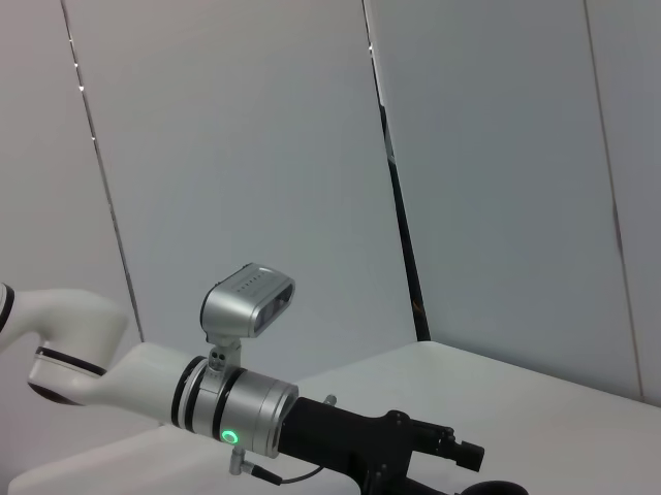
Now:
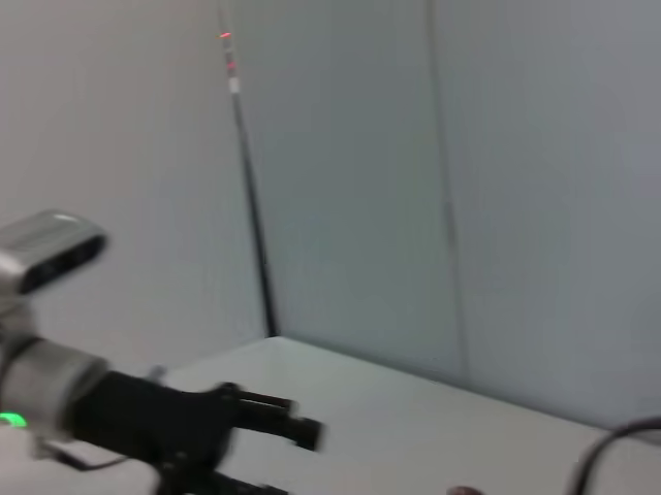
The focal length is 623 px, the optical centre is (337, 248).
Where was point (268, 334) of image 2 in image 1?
[416, 339]
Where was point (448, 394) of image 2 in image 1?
[618, 406]
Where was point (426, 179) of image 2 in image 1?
[588, 182]
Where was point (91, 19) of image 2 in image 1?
[252, 46]
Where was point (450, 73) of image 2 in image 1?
[615, 71]
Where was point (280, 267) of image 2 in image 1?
[428, 273]
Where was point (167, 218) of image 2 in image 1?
[321, 228]
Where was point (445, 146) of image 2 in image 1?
[610, 147]
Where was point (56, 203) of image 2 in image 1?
[224, 218]
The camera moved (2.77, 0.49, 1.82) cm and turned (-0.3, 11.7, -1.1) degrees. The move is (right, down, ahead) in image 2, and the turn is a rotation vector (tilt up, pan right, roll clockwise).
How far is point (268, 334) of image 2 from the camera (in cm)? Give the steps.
Same point in image 1: (416, 339)
Lens distortion: small
With the camera's turn undone = (416, 339) rotated by (0.3, -11.7, 1.1) degrees = (287, 336)
Disparity in x = 287 - 268 = 19 px
Pixels from centre = 287 - 337 = -50 px
Depth = (focal length * move right - pixels from centre * move ahead) / disparity = (623 * 2.77 - (-50) * 1.82) / 19 = (1725.71 - (-91)) / 19 = 1816.71 / 19 = 95.6 cm
